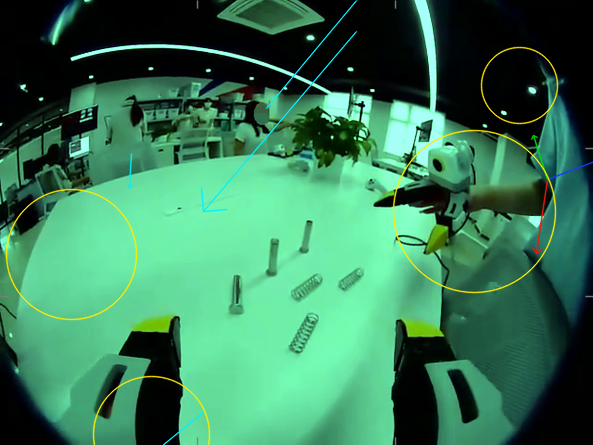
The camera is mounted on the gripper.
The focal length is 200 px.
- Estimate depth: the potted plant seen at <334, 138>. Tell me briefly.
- In camera coordinates, the potted plant seen at <334, 138> has a depth of 28.8 inches.
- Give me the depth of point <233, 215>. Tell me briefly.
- Along the camera's viewing axis, point <233, 215> is 17.2 inches out.
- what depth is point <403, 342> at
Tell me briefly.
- From the viewpoint of this photo, point <403, 342> is 2.9 inches away.
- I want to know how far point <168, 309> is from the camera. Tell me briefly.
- The z-distance from the camera to point <168, 309> is 7.6 inches.
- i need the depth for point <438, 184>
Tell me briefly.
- The camera sees point <438, 184> at a depth of 10.3 inches.
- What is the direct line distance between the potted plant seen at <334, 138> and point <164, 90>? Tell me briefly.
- The Euclidean distance from the potted plant seen at <334, 138> to point <164, 90> measures 219.7 inches.
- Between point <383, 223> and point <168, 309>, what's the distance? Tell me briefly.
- The straight-line distance between point <383, 223> and point <168, 309> is 20.8 inches.
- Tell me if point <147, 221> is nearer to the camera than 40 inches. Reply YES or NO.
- YES
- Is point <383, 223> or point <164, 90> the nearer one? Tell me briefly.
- Comparing how far point <383, 223> and point <164, 90> are from the camera, the nearer is point <383, 223>.
